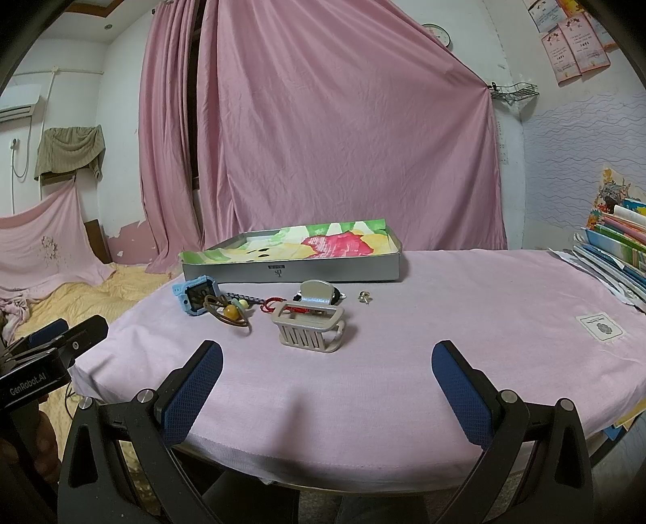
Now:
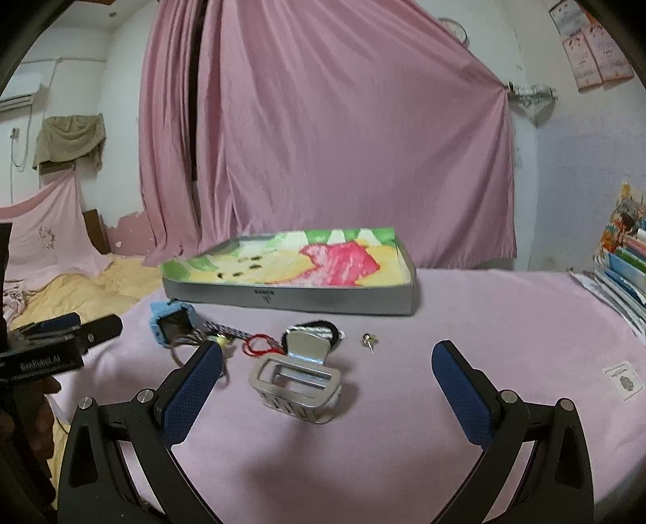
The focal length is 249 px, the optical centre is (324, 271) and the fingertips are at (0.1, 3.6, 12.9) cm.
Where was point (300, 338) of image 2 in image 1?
[310, 285]
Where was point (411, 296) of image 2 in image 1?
[399, 265]
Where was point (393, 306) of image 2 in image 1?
[383, 274]
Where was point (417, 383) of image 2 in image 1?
[406, 324]
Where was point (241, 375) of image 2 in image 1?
[261, 326]
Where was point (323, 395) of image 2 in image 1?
[330, 321]
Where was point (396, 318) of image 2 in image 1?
[386, 283]
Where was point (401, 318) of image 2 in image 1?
[391, 283]
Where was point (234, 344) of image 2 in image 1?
[253, 308]
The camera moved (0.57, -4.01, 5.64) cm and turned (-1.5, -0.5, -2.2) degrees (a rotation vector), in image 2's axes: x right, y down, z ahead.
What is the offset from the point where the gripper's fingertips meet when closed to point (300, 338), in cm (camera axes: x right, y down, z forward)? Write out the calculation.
In image 1: (310, 285)
Lens distortion: small
Without the rotation = (310, 285) rotated by (1.5, 0.5, 2.2) degrees = (312, 278)
Shift in y = 278 - 338 = -60 px
Pixels from centre = 278 - 271 = 7 px
Depth = (focal length * move down - pixels from centre * move ahead) / shift = (249 * (-4.01) - 7 * 5.64) / (-60) = (-998.49 - 39.48) / (-60) = -1037.97 / (-60) = 17.3 cm
Right of the camera ~ -1.8 cm
Down from the camera ~ 4.8 cm
Offset = (right, down, depth) - fingertips = (-1.8, 4.8, 17.3) - (0.1, 3.6, 12.9) = (-1.9, 1.2, 4.4) cm
Would the fingertips close on that exact spot? no
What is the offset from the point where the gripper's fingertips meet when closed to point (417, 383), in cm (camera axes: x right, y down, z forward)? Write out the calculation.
In image 1: (406, 324)
Lens distortion: too large to triangulate
Estimated depth ~ 17.1 cm
Right of the camera ~ 7.3 cm
Down from the camera ~ 8.8 cm
Offset = (right, down, depth) - fingertips = (7.3, 8.8, 17.1) - (0.1, 3.6, 12.9) = (7.2, 5.2, 4.2) cm
Would the fingertips close on that exact spot? no
